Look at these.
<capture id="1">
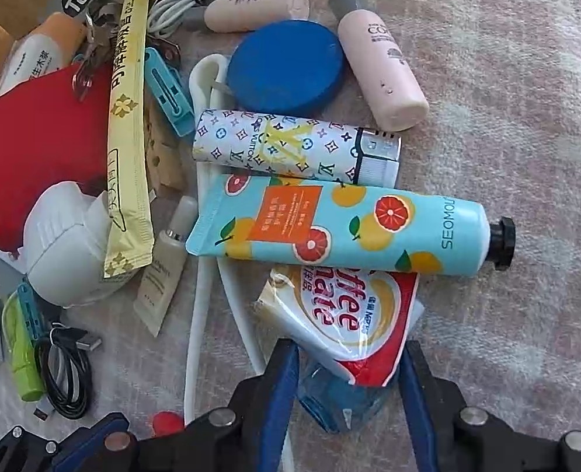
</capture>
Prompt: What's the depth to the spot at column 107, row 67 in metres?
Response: 0.171m.

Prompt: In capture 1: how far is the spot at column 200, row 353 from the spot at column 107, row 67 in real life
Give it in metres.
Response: 0.163m.

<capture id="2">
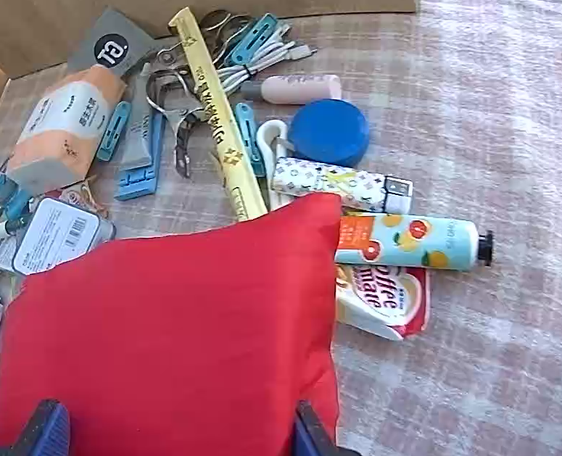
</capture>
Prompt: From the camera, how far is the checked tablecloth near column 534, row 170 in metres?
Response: 0.228m.

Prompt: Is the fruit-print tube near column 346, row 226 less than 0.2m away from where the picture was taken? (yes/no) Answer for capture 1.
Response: Yes.

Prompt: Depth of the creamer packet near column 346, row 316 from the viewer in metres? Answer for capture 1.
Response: 0.113m.

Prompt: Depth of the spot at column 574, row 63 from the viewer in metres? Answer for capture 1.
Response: 0.102m.

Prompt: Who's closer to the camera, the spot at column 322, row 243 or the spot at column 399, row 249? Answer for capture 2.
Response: The spot at column 322, row 243.

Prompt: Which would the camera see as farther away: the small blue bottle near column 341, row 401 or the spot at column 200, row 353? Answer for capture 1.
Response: The spot at column 200, row 353.

